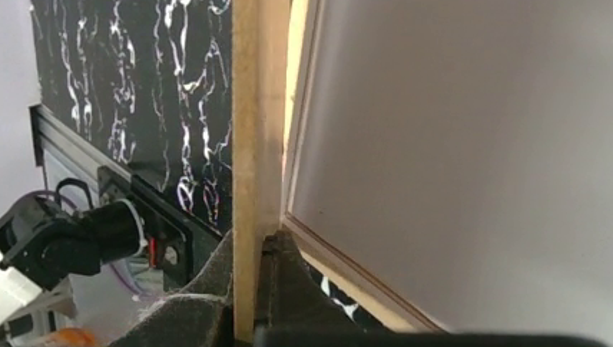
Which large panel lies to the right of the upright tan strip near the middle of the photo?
A large, plain greyish-white panel lies to the right of the upright tan strip.
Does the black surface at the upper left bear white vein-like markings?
Yes, the black surface bears white vein-like markings.
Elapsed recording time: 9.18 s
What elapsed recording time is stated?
9.18 s
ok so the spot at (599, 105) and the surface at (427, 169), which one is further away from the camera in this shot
The surface at (427, 169).
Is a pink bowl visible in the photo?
No, none is visible.
